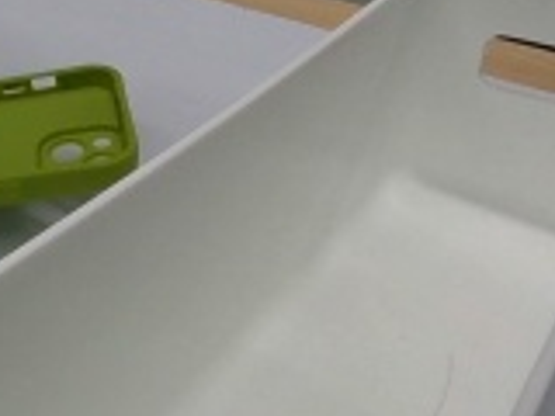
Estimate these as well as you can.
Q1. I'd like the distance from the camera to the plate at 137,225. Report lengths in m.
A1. Not visible

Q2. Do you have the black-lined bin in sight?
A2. No

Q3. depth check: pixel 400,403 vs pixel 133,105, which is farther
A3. Pixel 133,105

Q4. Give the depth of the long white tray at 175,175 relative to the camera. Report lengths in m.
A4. About 0.189 meters

